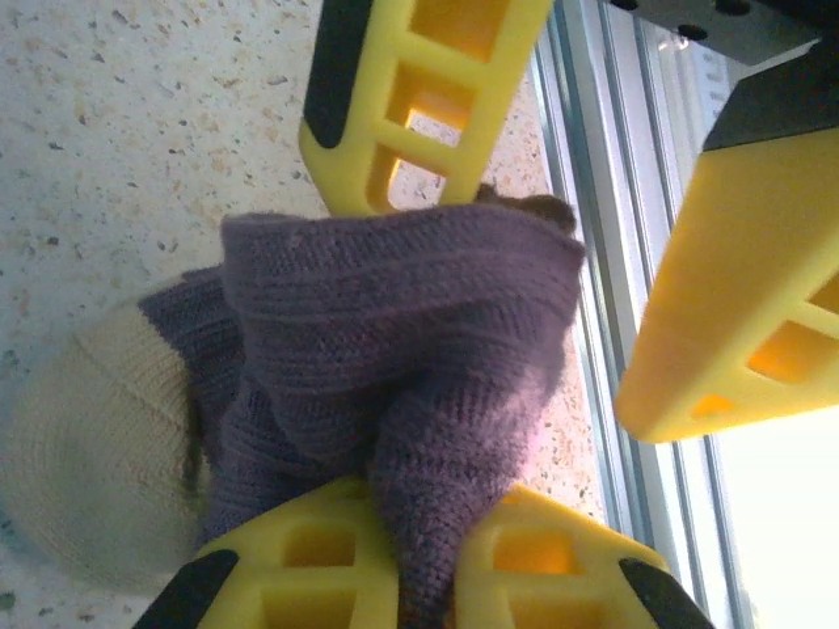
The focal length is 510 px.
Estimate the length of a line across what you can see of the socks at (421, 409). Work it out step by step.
Real size ≈ 4.9 cm
Edges: (236, 398), (538, 417)
Apparent size = √((538 − 236)² + (417 − 398)²) = 303 px
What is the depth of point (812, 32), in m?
0.089
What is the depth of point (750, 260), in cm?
8.0
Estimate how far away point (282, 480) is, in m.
0.083
